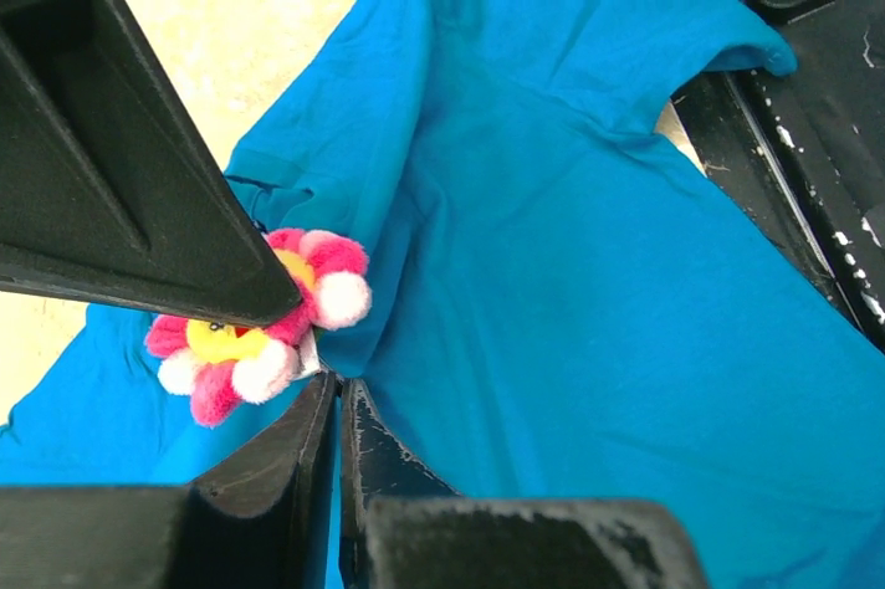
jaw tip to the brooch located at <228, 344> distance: 33 millimetres.
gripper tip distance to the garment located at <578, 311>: 120 millimetres.
